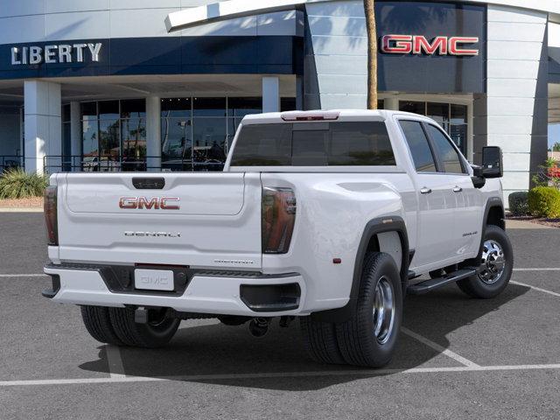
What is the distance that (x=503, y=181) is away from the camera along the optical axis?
25.8 m

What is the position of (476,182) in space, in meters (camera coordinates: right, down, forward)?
(2.03, -0.28, 8.45)

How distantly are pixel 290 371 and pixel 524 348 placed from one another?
2101mm

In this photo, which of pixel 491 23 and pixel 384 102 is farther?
pixel 384 102

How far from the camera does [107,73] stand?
2770 centimetres

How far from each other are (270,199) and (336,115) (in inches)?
98.5

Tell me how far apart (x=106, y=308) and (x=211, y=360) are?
95cm

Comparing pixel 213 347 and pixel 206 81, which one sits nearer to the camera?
pixel 213 347

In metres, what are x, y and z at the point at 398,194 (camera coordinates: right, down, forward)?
(0.95, -0.12, 6.54)

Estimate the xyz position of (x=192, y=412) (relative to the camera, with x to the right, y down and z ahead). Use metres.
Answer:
(-0.55, 1.26, 5.09)

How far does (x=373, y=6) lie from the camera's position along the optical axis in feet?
75.6

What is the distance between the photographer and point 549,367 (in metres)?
6.20

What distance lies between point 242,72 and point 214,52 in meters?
1.14

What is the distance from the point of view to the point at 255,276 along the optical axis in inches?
208

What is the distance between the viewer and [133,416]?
5.02m

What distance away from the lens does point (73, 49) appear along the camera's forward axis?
92.2 ft

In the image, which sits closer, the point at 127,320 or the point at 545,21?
the point at 127,320

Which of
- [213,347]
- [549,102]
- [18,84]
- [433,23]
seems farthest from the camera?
[549,102]

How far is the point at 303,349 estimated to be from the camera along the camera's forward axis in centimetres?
686

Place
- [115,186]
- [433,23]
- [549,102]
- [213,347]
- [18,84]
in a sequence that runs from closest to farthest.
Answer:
[115,186] < [213,347] < [433,23] < [18,84] < [549,102]

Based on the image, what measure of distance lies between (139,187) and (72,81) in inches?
999

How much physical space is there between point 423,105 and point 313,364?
29300 millimetres

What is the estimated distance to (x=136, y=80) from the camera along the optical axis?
2928 cm
